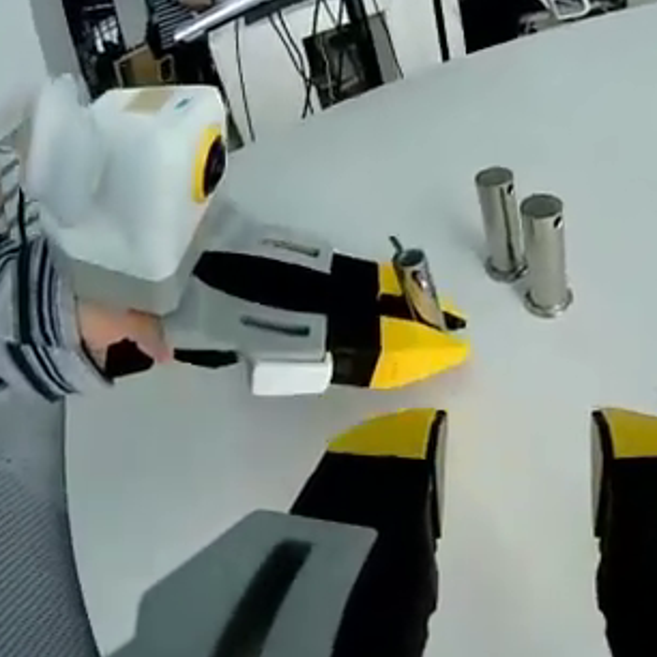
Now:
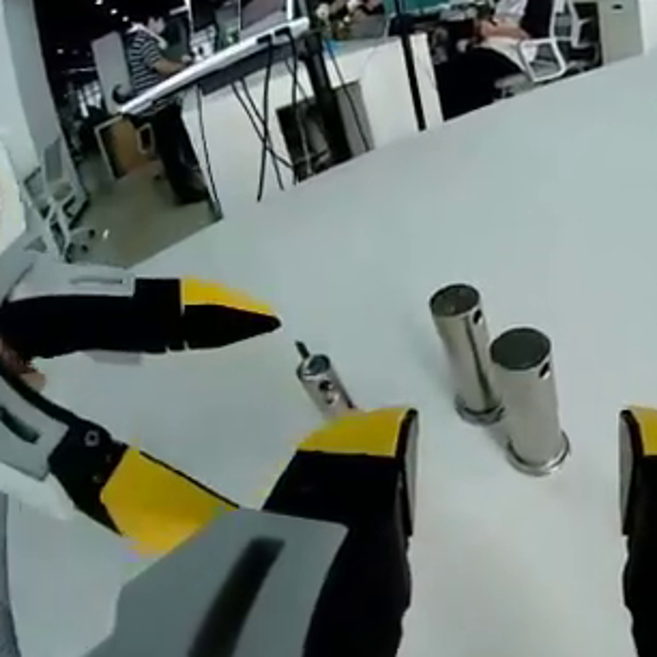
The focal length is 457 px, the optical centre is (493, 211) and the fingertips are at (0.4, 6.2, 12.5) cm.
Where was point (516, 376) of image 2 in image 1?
[537, 228]
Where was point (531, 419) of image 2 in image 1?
[546, 266]
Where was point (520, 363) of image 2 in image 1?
[540, 214]
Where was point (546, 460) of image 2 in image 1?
[554, 305]
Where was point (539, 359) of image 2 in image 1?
[554, 212]
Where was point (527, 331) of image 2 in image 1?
[546, 197]
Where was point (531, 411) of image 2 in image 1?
[546, 258]
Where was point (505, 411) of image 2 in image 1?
[525, 269]
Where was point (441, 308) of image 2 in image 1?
[484, 180]
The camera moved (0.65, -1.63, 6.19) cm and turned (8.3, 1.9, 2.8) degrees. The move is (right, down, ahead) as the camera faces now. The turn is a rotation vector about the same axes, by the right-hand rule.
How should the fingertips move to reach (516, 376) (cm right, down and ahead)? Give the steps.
In image 1: (537, 228)
Lens distortion: too large to triangulate
Depth: about 13.4 cm
Right of the camera: about 0.7 cm
Down from the camera: about 5.1 cm
Offset = (right, down, depth) - fingertips = (0.7, 5.1, 13.4) - (0.4, 6.2, 12.5) = (0.3, -1.1, 0.9) cm
Between the fingers? maybe
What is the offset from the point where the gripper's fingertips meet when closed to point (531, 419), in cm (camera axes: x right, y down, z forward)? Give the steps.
In image 1: (546, 266)
Lens distortion: too large to triangulate
Depth: about 14.3 cm
Right of the camera: about 1.3 cm
Down from the camera: about 7.0 cm
Offset = (right, down, depth) - fingertips = (1.3, 7.0, 14.3) - (0.4, 6.2, 12.5) = (0.9, 0.8, 1.8) cm
Between the fingers? no
